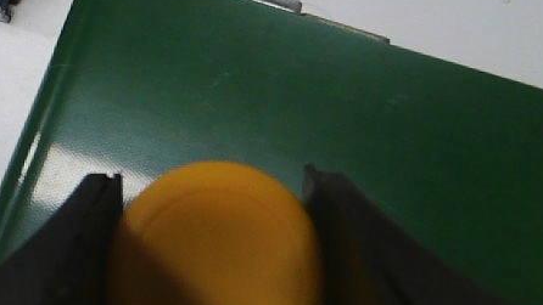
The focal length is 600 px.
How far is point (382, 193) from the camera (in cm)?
19.7
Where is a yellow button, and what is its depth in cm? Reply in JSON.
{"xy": [216, 291], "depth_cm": 10.2}
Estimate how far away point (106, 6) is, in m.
0.208
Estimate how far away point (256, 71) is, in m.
0.205
